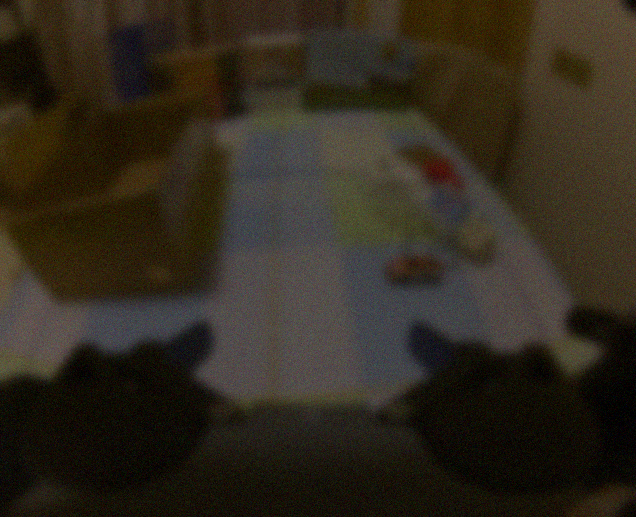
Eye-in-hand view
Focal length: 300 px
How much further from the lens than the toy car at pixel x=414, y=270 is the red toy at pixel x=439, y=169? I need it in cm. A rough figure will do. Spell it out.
thirteen centimetres

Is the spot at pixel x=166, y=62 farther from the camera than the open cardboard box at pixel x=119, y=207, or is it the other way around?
the spot at pixel x=166, y=62

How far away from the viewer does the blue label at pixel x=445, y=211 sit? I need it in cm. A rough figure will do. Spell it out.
thirty-four centimetres

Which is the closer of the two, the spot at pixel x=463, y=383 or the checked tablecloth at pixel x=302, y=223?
the spot at pixel x=463, y=383

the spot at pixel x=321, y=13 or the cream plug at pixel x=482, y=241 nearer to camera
the cream plug at pixel x=482, y=241

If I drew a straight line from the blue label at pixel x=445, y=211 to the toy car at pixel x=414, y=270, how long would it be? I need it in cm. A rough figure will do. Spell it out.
ten centimetres

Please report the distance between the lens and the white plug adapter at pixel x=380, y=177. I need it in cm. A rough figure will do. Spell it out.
forty-two centimetres

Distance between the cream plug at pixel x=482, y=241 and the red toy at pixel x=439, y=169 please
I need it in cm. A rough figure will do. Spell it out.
seventeen centimetres

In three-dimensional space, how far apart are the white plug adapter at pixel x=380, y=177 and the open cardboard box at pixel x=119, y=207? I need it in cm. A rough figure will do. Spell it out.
thirty-four centimetres

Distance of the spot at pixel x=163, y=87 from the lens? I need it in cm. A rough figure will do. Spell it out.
fifty-four centimetres

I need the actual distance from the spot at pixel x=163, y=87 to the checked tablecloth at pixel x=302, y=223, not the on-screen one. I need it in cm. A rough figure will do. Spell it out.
forty-nine centimetres

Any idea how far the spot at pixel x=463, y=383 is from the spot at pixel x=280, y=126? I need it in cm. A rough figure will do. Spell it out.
sixty-two centimetres

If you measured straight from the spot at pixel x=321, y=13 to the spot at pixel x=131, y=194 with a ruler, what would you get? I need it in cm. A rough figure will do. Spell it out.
one hundred fifty-nine centimetres

